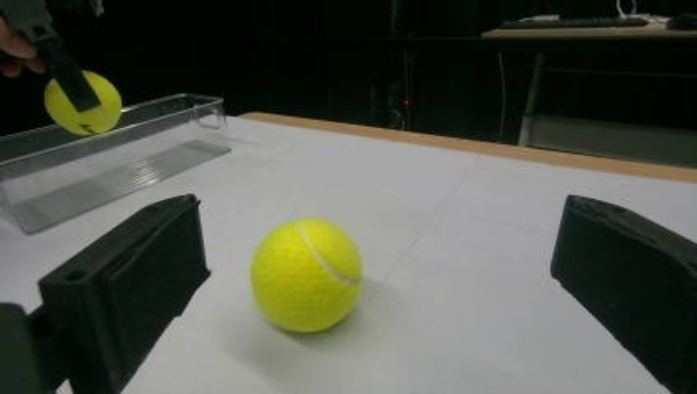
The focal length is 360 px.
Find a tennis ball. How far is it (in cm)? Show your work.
Location: (306, 273)
Edge pixels: (305, 219), (305, 332)
Span in the image = 332 - 219 = 113 px
True span ≈ 6.2 cm
Distance = focal length × true span / span in the image = 360 × 6.2 / 113 = 19.8 cm
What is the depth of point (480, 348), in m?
0.20
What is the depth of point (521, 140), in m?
1.53
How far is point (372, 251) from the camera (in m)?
0.28
